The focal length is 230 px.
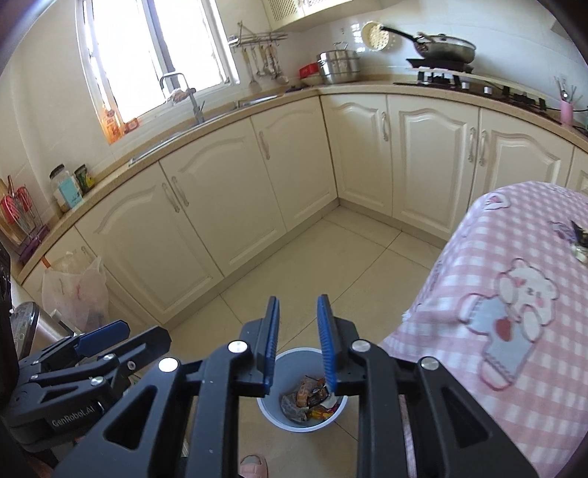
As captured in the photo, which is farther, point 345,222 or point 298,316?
point 345,222

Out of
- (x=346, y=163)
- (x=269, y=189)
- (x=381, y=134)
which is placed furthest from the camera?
(x=346, y=163)

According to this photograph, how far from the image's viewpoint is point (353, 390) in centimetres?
6.4

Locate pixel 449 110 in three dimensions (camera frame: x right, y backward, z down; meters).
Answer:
(0.580, -0.610, -0.492)

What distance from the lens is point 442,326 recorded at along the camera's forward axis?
158 mm

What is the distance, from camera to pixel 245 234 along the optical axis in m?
1.131

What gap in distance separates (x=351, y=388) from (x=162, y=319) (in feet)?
3.932

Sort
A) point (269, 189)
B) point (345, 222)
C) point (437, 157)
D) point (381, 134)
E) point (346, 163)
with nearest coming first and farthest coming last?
point (437, 157) → point (381, 134) → point (269, 189) → point (346, 163) → point (345, 222)

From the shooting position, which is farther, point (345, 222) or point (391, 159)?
point (345, 222)

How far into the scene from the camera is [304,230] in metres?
1.408

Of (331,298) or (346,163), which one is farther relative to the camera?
(346,163)

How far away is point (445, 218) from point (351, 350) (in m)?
1.102

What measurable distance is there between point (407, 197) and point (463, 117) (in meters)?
0.526

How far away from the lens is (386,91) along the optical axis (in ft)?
2.515

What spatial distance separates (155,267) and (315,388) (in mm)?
820

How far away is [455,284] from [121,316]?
1.215 metres

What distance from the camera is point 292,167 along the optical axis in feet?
3.780

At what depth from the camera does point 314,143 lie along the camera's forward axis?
117.3 cm

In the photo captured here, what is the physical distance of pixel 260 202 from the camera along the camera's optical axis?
1.116 meters

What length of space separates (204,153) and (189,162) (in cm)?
7.6

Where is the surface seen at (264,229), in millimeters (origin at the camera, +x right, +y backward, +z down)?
(-156, -1198, -48)

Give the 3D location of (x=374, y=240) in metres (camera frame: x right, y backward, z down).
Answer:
(0.444, -1.214, 0.006)

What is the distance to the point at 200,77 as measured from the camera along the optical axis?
1245 mm
